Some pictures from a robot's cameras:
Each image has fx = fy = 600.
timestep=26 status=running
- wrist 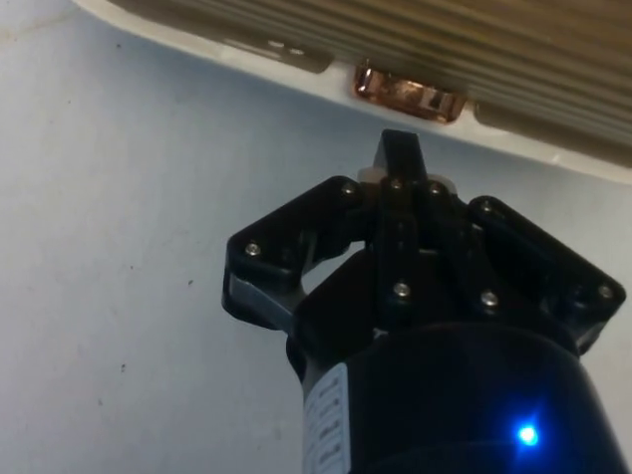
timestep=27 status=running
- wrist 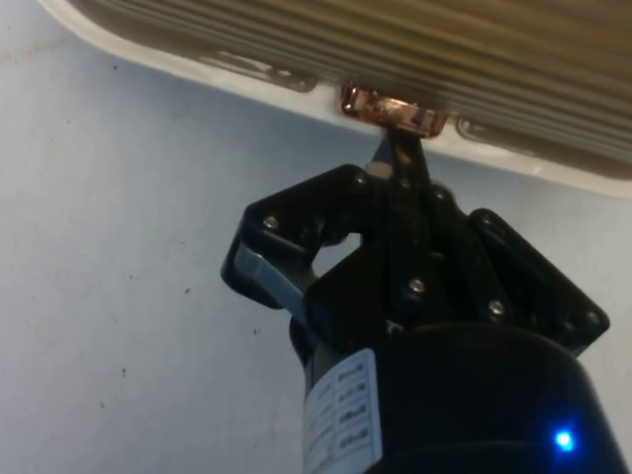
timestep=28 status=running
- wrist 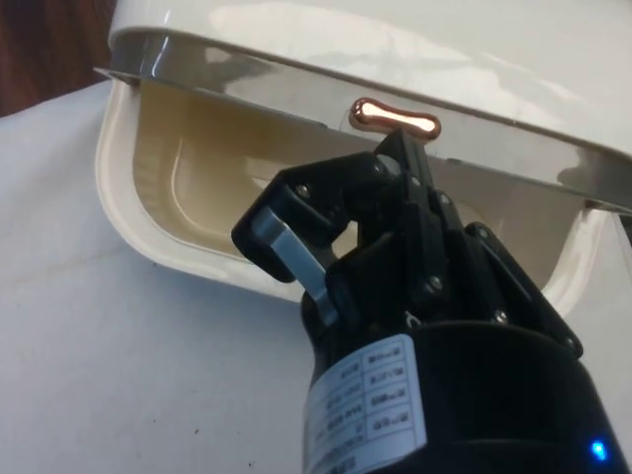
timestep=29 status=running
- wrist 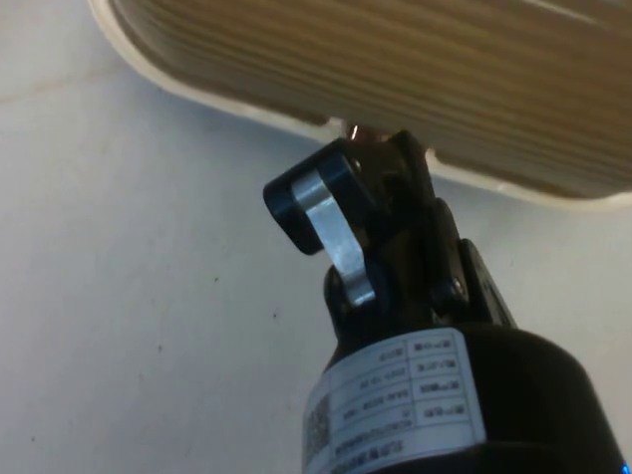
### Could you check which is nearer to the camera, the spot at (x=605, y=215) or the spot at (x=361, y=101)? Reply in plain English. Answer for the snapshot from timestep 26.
The spot at (x=361, y=101) is in front.

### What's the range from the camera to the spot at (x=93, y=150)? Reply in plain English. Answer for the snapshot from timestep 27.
Close to 39.6 centimetres.

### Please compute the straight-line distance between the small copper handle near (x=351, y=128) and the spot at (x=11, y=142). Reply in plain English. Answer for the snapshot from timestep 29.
They're about 28.4 centimetres apart.

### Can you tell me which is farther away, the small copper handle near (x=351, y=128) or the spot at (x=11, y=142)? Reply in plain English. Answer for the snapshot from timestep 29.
the spot at (x=11, y=142)

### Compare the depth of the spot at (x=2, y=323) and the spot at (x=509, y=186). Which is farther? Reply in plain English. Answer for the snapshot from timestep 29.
The spot at (x=2, y=323).

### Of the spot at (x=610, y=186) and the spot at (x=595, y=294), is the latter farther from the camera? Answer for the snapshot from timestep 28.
yes

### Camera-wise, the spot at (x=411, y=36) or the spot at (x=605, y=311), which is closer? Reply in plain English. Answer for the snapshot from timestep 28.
The spot at (x=411, y=36) is the nearer one.

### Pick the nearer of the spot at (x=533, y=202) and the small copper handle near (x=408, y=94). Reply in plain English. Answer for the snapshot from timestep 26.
The small copper handle near (x=408, y=94) sits closer.

